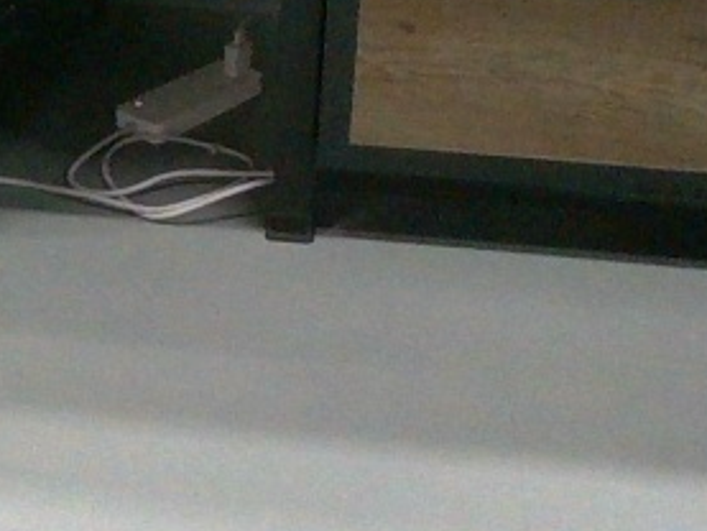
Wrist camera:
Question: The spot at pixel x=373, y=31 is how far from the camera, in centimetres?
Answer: The spot at pixel x=373, y=31 has a depth from the camera of 95.4 centimetres.

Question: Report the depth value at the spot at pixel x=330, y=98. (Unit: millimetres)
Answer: The distance from the camera to the spot at pixel x=330, y=98 is 992 millimetres.

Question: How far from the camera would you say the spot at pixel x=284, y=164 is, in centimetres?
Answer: In this image, the depth of the spot at pixel x=284, y=164 is roughly 103.8 centimetres.

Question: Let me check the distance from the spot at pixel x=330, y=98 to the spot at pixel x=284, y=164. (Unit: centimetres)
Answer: From the spot at pixel x=330, y=98 to the spot at pixel x=284, y=164 it is 9.0 centimetres.

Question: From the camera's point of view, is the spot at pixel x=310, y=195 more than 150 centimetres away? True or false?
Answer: False

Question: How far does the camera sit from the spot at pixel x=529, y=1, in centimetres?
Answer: The z-distance from the camera to the spot at pixel x=529, y=1 is 93.2 centimetres.

